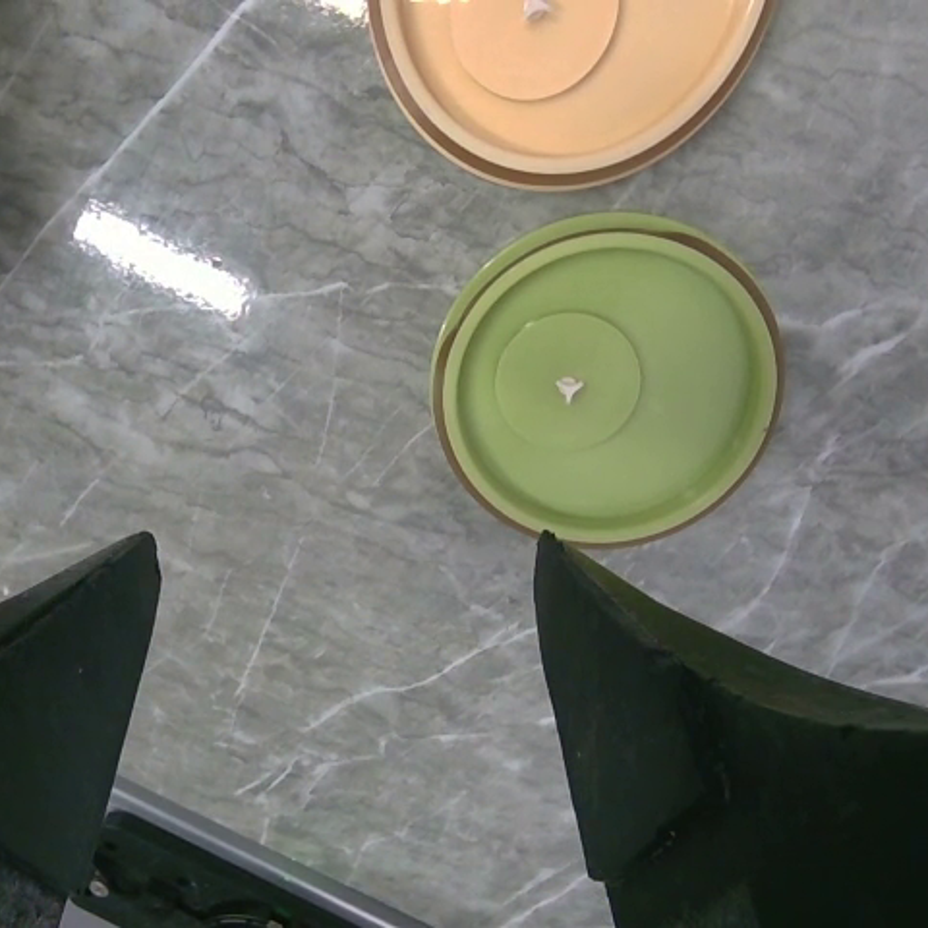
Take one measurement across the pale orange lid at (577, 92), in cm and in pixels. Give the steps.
True size ≈ 9.6 cm
Edges: (395, 92), (727, 92)
Apparent size = 727 - 395 = 332 px
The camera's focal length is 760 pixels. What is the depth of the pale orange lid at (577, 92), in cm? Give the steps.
Depth = focal length × true size / apparent size = 760 × 9.6 / 332 = 22.0 cm
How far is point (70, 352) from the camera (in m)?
0.288
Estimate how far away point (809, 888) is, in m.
0.059
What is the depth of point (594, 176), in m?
0.229
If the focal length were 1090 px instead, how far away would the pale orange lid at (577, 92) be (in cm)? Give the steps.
Depth = focal length × true size / apparent size = 1090 × 9.6 / 332 = 31.5 cm
